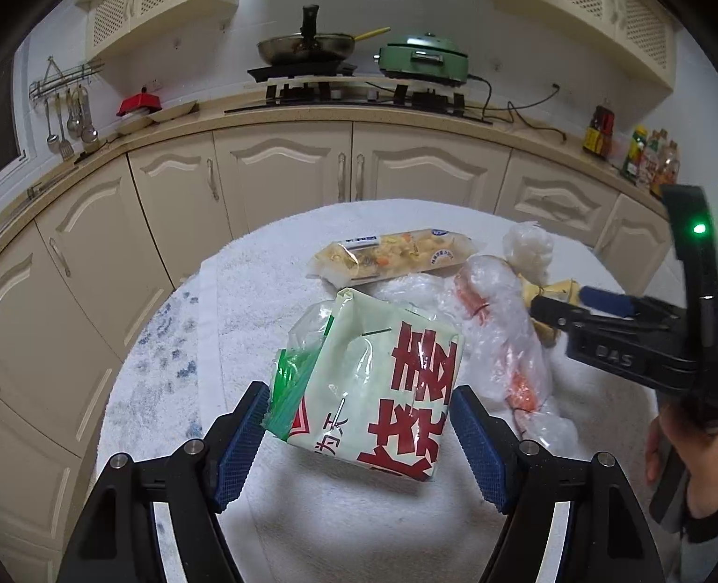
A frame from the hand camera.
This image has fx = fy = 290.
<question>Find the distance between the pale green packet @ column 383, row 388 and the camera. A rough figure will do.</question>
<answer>5 inches</answer>
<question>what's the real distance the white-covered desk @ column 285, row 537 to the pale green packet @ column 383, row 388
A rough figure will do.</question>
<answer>4 inches</answer>
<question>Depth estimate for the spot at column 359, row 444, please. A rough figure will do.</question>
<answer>4 inches</answer>
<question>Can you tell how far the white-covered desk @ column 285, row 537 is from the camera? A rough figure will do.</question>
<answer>4 inches</answer>
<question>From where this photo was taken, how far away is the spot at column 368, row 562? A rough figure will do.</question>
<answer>4 inches</answer>
